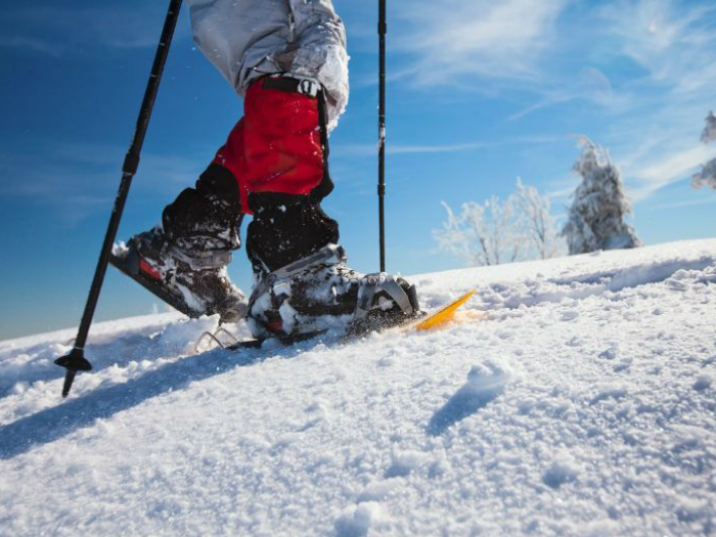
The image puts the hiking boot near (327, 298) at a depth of 88.0 centimetres.
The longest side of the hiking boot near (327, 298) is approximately 28.5 centimetres.
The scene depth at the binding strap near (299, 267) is 88.7 centimetres.
